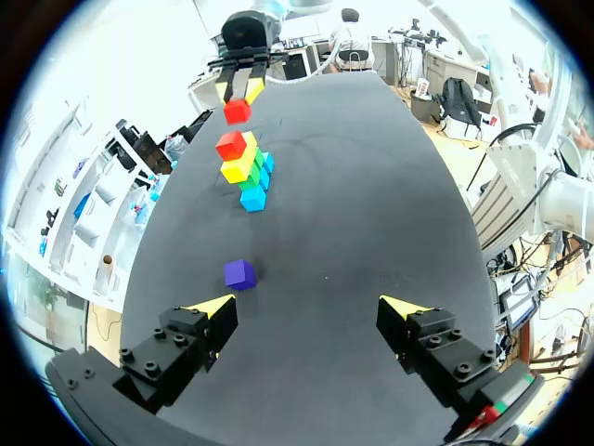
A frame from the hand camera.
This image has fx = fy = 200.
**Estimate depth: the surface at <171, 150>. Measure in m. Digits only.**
1.598

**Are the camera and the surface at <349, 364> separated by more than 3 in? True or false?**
true

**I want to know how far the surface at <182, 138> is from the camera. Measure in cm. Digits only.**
165.2

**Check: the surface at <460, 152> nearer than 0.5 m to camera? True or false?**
false

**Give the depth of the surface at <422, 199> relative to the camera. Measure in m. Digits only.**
0.260

